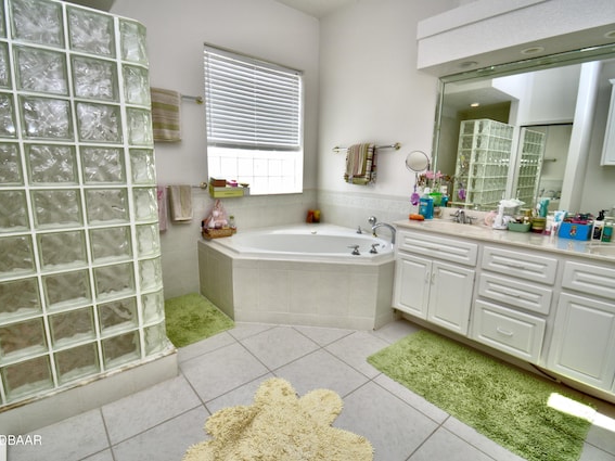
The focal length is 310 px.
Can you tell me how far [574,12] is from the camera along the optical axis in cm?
168

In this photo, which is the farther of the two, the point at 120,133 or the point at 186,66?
the point at 186,66

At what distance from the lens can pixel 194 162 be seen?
9.43ft

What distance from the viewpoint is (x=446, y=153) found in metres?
2.69

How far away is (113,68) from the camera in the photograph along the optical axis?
146cm

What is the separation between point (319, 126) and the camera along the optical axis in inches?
147

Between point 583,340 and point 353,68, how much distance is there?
2977 mm

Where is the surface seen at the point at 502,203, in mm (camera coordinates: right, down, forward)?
(1431, -200, 2284)

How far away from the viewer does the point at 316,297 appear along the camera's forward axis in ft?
8.07

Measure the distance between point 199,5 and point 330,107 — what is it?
1.60 meters

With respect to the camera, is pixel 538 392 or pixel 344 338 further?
pixel 344 338

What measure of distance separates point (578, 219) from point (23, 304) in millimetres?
3113

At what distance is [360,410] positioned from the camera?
1.66 m

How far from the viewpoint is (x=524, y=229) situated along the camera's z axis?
2.16 m

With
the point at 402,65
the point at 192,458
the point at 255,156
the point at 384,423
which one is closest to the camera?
the point at 192,458

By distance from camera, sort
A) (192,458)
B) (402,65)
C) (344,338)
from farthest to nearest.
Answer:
(402,65)
(344,338)
(192,458)

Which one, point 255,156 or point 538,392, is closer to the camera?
point 538,392

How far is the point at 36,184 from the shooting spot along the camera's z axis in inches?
52.8

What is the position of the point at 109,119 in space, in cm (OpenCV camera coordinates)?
(-96, -54, 148)

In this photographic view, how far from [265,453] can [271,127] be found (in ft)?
9.69

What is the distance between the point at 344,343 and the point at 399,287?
0.63 m

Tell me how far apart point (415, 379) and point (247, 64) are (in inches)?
123

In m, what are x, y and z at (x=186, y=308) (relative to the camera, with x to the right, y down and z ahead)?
(-1.09, 0.70, 2.75)
